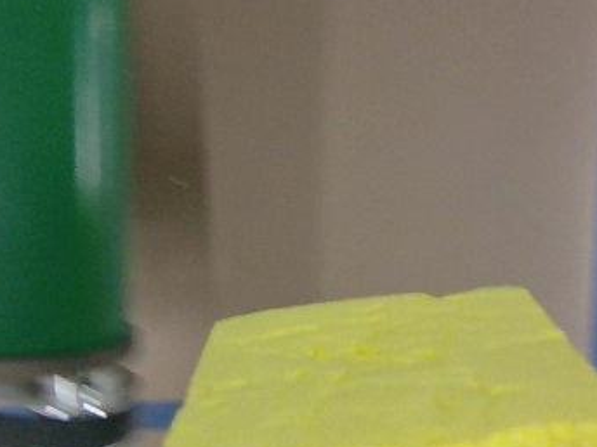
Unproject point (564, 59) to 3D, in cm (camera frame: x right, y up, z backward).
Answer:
(8.1, 5.0, -24.1)

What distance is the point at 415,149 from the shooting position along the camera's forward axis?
0.25 metres

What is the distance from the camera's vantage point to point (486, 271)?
0.842 feet

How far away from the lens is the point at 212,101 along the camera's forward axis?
9.66 inches

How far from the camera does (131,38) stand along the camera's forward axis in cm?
24.0

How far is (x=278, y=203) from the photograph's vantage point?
25.2 centimetres

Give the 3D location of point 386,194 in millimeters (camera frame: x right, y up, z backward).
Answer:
(28, 9, -251)

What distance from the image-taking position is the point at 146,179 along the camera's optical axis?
9.87 inches

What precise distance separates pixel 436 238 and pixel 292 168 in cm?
5.1

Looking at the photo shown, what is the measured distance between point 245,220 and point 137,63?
5.8cm

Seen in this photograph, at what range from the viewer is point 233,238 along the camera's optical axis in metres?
0.26

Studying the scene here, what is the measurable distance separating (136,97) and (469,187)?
10.7 centimetres

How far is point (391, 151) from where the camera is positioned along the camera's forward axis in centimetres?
24.8

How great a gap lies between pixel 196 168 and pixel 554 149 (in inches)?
4.40

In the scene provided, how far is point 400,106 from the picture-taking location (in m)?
0.24

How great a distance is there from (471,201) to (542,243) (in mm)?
27

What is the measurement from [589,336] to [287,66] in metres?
0.13

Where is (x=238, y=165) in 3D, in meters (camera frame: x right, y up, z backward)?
(-0.019, 0.018, -0.250)
